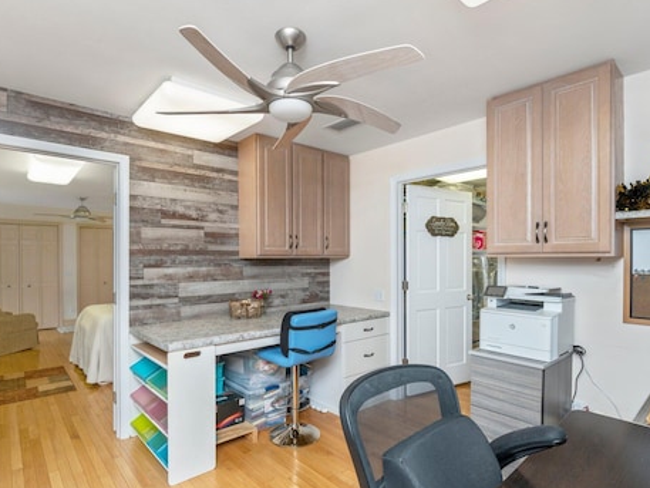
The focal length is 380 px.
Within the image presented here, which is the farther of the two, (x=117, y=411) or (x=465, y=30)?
(x=117, y=411)

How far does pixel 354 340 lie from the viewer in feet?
10.6

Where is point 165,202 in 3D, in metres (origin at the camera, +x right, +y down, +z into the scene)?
(-1.26, -0.32, 3.02)

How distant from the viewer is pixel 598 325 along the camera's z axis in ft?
7.83

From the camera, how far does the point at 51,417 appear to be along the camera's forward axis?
3.10 meters

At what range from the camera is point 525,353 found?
2291mm

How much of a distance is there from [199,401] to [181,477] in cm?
44

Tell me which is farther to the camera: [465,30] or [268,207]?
[268,207]

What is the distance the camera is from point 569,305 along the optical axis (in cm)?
242

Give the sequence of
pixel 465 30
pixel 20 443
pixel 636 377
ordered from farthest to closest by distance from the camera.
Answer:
pixel 20 443 > pixel 636 377 > pixel 465 30

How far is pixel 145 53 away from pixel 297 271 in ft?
7.73

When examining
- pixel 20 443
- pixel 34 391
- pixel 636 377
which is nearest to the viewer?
pixel 636 377

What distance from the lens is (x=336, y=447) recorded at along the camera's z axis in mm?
2669

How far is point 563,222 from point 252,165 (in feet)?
7.59

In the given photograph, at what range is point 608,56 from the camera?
208 cm

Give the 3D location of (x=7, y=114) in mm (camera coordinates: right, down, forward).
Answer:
(-1988, -807, 2410)

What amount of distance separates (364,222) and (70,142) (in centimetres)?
249

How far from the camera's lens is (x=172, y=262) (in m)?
3.04

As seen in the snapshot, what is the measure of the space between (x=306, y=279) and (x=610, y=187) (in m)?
2.64

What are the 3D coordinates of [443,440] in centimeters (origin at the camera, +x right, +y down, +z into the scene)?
(32, 53, 102)

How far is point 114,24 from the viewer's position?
1784mm

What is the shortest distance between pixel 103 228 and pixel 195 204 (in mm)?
5584

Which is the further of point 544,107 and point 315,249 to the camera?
point 315,249
